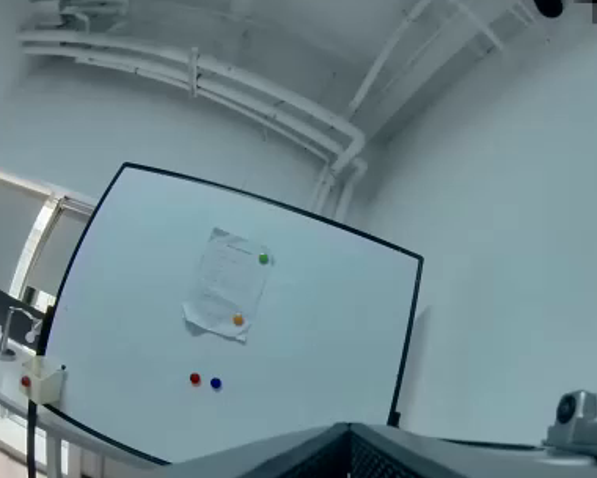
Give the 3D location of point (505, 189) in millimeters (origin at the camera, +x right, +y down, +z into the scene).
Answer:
(830, -263, 789)

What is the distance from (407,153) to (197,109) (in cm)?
169.7

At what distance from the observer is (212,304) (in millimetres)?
670

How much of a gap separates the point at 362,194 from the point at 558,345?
183.2 cm

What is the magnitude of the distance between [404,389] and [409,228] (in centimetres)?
90.8

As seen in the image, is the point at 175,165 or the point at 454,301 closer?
the point at 454,301

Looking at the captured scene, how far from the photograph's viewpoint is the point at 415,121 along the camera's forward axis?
1.91m

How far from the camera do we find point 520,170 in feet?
2.44

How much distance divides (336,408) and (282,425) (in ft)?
0.56

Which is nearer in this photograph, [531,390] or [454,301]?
[531,390]

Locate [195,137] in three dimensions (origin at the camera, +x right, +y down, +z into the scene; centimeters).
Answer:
(-77.9, -78.4, 181.2)

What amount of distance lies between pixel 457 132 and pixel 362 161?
2.440 feet

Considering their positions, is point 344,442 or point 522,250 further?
point 522,250

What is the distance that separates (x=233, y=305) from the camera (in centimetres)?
67.6

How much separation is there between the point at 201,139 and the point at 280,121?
0.59 meters

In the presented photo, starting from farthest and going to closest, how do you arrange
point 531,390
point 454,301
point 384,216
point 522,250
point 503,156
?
point 384,216 → point 503,156 → point 454,301 → point 522,250 → point 531,390

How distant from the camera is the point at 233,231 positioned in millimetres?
775

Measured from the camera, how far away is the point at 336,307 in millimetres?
704

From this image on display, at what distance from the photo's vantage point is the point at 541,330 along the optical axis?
16.78 inches

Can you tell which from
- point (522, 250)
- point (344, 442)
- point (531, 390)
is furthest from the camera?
point (522, 250)

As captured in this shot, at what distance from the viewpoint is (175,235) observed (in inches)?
29.58

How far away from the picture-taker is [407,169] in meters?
1.68

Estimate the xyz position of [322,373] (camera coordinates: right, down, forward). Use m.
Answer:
(0.062, 0.388, 0.613)
